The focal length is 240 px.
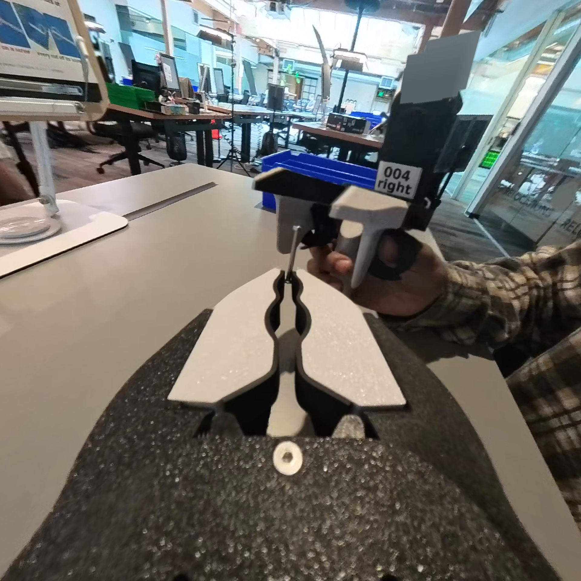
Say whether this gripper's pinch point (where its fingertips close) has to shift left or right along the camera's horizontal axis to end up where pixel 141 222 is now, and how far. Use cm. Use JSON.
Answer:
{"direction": "left", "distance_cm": 26.2}

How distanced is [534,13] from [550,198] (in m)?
3.296

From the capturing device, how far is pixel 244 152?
3997 millimetres

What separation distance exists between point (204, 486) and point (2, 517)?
19.3 centimetres

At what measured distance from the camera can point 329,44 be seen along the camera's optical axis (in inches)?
196.46

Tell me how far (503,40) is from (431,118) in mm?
6687

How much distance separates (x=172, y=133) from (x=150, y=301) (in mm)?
3582

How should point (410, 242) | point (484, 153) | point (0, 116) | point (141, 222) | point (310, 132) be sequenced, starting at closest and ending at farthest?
1. point (410, 242)
2. point (0, 116)
3. point (141, 222)
4. point (310, 132)
5. point (484, 153)

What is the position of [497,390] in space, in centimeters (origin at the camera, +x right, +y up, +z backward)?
(22.1, -10.7, -26.1)

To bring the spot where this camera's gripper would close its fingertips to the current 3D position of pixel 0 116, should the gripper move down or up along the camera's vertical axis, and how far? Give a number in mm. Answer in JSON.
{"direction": "up", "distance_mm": 179}

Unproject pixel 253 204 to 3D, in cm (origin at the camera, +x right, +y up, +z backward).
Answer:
(-9.0, 20.7, -58.7)

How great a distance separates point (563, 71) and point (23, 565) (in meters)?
4.629

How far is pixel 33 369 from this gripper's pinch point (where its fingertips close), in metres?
0.232

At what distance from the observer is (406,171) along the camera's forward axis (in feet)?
0.707

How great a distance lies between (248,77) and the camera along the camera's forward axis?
150.21 inches

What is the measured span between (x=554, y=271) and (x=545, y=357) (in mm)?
103

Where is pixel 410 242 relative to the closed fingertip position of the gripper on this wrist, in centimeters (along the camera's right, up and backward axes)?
(8.7, 2.5, -3.2)

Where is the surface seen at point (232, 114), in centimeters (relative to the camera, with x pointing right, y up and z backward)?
(-66.0, 200.7, -277.6)

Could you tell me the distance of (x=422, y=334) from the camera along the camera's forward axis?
322 millimetres

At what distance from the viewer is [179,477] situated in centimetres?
4.6

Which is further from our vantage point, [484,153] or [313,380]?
[484,153]

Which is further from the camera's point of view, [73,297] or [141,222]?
[141,222]

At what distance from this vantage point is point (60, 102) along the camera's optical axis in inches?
12.06

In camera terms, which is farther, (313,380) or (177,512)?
(313,380)

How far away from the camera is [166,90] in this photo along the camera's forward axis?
8.485 ft

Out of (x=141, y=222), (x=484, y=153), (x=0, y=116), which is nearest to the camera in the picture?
(x=0, y=116)

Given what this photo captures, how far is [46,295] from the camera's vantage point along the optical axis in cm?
26.6
